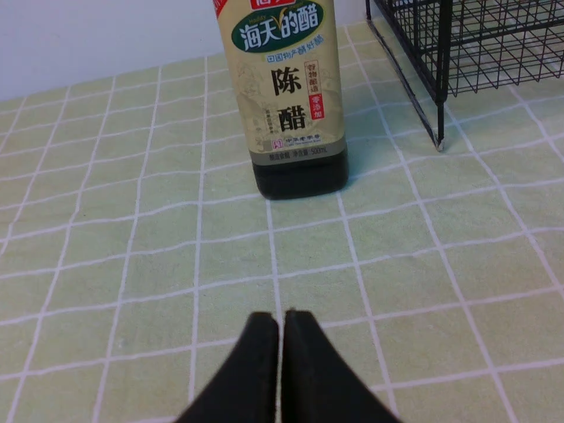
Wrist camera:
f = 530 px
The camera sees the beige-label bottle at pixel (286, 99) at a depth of 0.33 meters.
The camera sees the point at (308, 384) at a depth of 0.08 meters.
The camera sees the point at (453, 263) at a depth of 0.30 meters.
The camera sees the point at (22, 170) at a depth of 0.46 meters.
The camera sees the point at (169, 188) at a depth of 0.40 meters.
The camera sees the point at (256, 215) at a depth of 0.36 meters.
